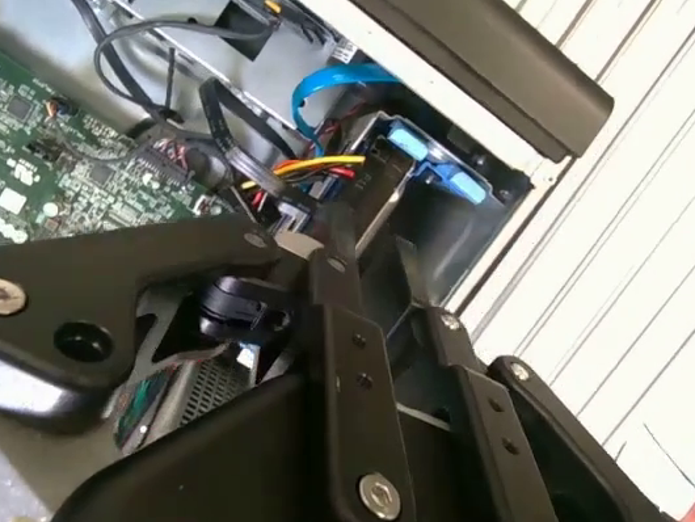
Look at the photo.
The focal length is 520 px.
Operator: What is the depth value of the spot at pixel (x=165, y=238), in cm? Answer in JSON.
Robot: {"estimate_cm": 9.4}
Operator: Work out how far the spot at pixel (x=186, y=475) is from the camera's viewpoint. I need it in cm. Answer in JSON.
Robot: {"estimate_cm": 6.2}
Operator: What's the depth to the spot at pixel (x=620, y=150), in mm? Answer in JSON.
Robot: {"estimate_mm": 395}
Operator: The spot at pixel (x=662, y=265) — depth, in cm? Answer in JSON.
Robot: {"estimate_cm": 42.1}
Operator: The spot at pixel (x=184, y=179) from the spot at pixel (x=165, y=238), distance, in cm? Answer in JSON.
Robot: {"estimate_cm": 25.1}
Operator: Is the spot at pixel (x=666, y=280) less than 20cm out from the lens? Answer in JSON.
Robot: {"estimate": false}
